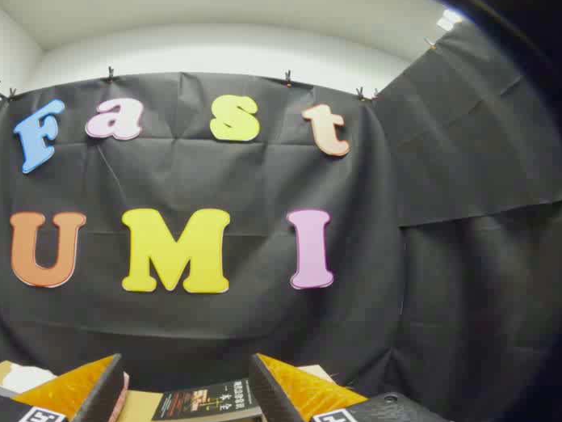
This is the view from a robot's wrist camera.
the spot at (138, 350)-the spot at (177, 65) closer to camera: The spot at (138, 350)
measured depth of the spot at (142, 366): 24.1 inches
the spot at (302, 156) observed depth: 39.8 inches
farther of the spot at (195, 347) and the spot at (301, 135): The spot at (301, 135)
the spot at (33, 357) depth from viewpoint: 17.9 inches
